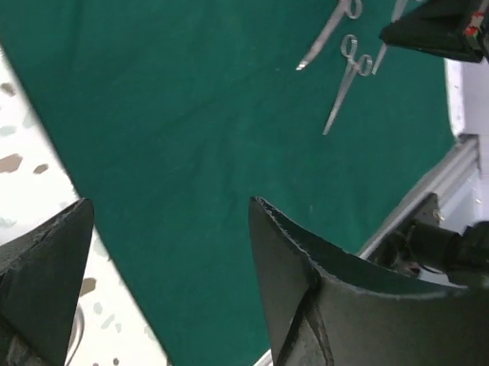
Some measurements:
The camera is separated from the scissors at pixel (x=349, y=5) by 44 cm.
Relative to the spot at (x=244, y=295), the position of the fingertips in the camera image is higher.
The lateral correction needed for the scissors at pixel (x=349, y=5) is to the right.
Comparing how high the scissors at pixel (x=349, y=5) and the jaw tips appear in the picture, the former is higher.
